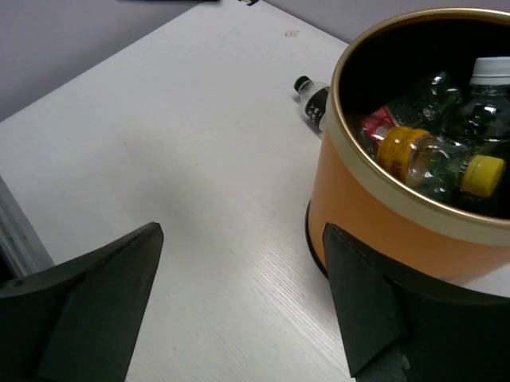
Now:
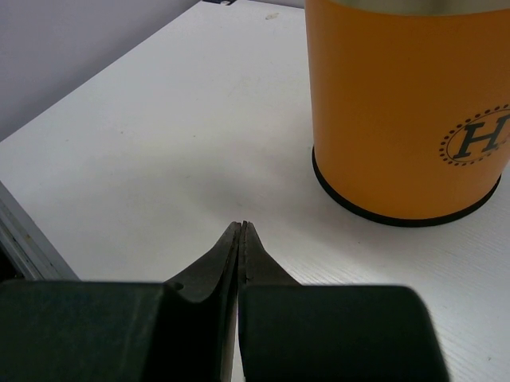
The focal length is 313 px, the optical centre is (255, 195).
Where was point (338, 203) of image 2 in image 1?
[320, 270]
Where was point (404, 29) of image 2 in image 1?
[402, 222]
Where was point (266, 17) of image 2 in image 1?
[286, 33]
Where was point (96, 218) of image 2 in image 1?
[95, 237]
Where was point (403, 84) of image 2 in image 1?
[393, 245]
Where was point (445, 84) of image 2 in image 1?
[427, 257]
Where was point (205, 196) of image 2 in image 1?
[200, 236]
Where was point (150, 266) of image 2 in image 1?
hidden
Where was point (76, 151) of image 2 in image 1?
[78, 154]
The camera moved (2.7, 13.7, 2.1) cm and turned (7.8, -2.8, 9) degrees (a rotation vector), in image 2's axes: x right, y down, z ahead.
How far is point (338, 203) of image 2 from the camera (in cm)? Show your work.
Same point in image 1: (320, 270)
Lens distortion: small
Corrected for the turn = (320, 270) rotated by (-7.8, 2.8, -9) degrees = (354, 305)
Shift in y = 305 - 203 = 102 px
Pixels from centre = 305 - 195 = 110 px
Depth = (focal length * move down - pixels from centre * move ahead) / shift = (313 * 13.7 - 110 * 2.1) / 102 = (4288.1 - 231) / 102 = 4057.1 / 102 = 39.8 cm
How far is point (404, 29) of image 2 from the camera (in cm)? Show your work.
Same point in image 1: (402, 222)
Lens distortion: small
Corrected for the turn = (402, 222) rotated by (-7.8, 2.8, -9) degrees = (430, 241)
Shift in y = 241 - 29 = 212 px
Pixels from centre = 241 - 195 = 46 px
Depth = (focal length * move down - pixels from centre * move ahead) / shift = (313 * 13.7 - 46 * 2.1) / 212 = (4288.1 - 96.6) / 212 = 4191.5 / 212 = 19.8 cm
